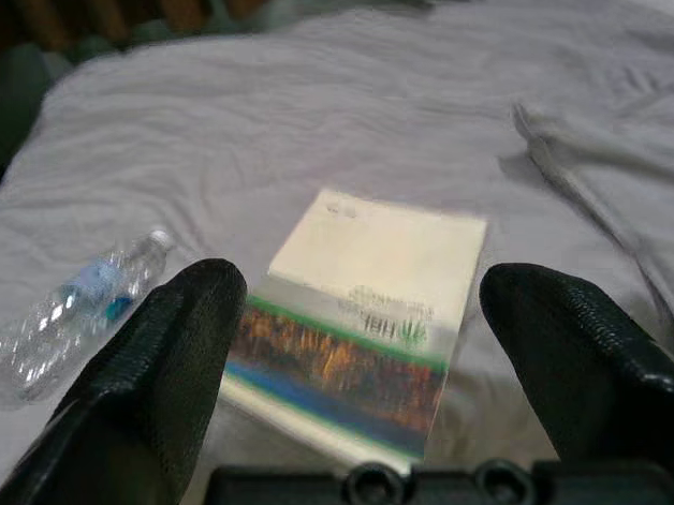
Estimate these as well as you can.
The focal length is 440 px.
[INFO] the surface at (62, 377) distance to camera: 39 cm
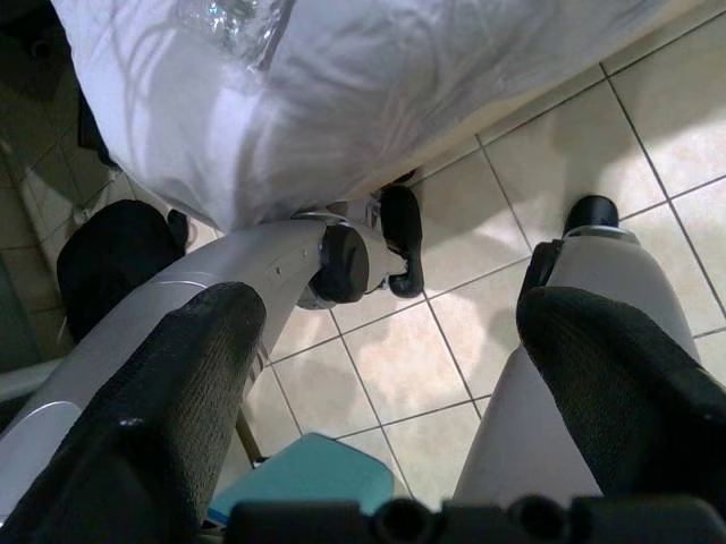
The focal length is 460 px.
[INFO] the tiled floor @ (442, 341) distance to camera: 77 cm
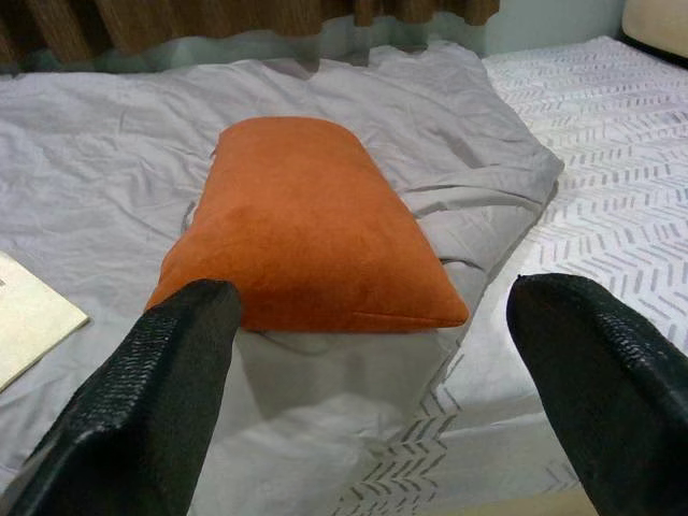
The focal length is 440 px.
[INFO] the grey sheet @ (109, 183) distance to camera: 72 cm
